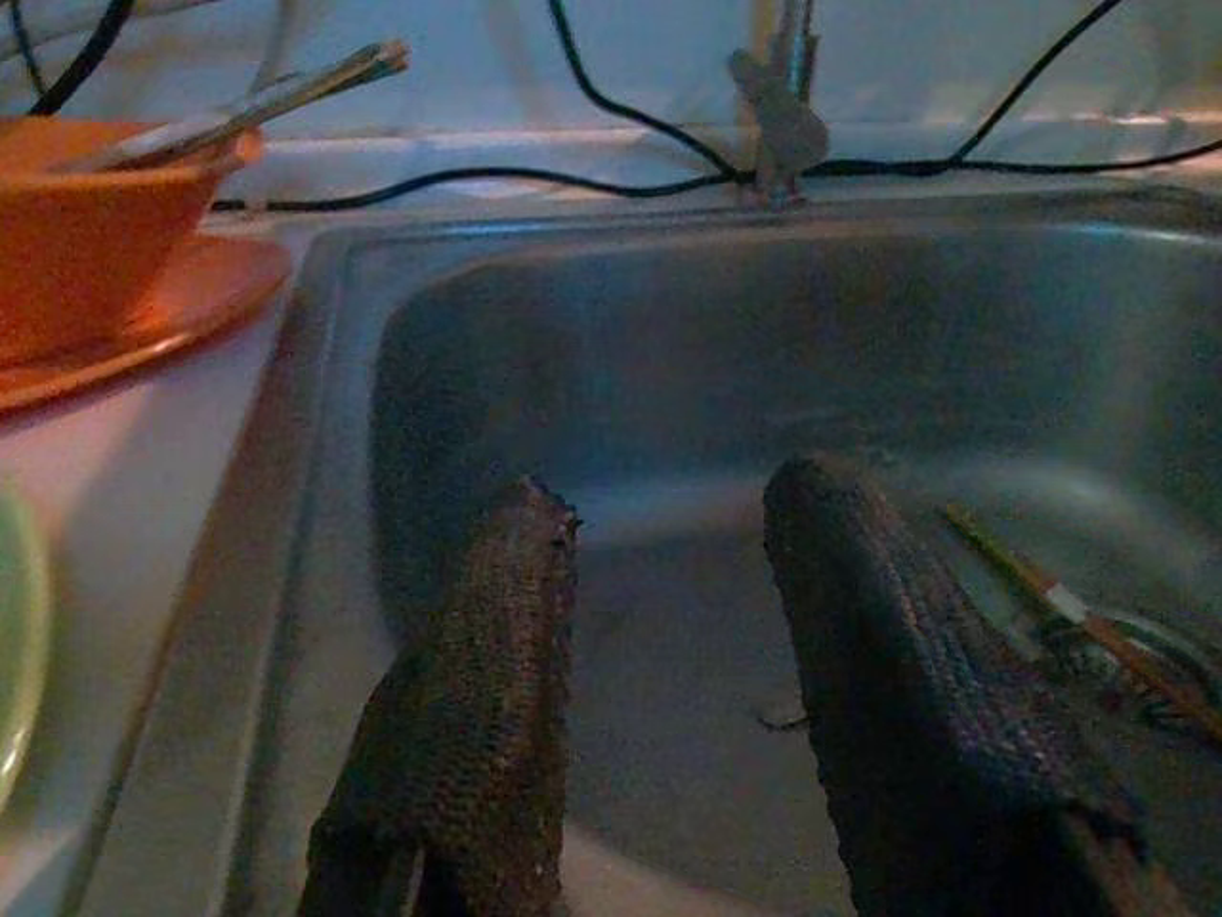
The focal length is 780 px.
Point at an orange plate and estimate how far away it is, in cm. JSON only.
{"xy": [218, 281], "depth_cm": 29.4}
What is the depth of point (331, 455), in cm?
22.1
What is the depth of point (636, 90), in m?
0.447
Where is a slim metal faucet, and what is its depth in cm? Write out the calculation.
Pixel: (774, 86)
Edge pixels: (772, 41), (790, 200)
Span in the image = sqrt((790 - 772)^2 + (200 - 41)^2) = 160 px
Physical span: about 8.6 cm
Distance = focal length * physical span / span in the image = 780 * 8.6 / 160 = 41.9 cm
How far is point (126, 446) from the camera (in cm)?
22.4
